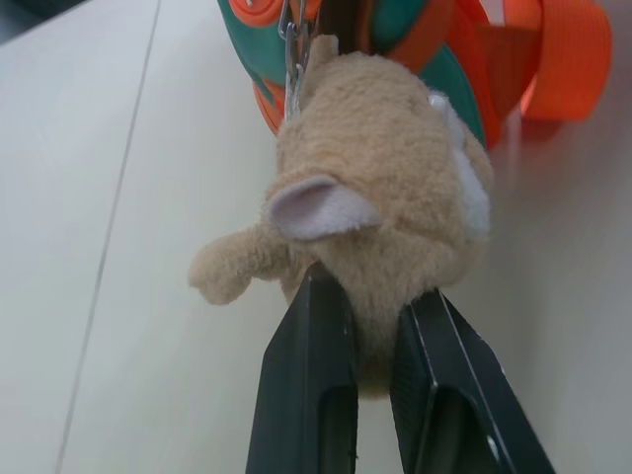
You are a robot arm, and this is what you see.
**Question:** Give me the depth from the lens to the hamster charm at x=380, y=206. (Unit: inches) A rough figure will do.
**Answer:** 3in

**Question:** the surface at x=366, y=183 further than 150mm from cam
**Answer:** no

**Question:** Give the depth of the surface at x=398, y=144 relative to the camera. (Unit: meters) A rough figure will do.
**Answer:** 0.08m

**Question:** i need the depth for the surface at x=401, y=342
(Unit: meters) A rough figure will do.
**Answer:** 0.07m

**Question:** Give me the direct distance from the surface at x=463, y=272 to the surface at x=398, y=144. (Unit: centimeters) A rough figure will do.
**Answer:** 3cm

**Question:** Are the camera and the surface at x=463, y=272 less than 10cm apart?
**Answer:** yes

